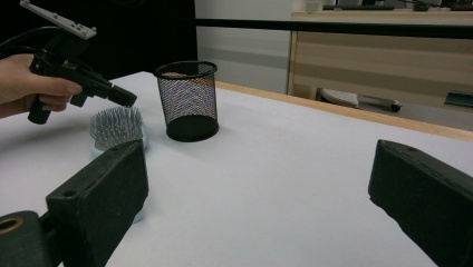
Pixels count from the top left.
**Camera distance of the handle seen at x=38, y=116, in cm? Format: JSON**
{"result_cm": 35.7}

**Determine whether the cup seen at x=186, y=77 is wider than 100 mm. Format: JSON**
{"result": false}

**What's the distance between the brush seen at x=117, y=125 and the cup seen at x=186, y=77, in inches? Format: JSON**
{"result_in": 4.8}

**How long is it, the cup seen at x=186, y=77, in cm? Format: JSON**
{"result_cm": 12.6}

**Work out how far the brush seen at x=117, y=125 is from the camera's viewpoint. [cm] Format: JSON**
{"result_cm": 33.3}

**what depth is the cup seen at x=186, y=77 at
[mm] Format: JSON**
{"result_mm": 304}

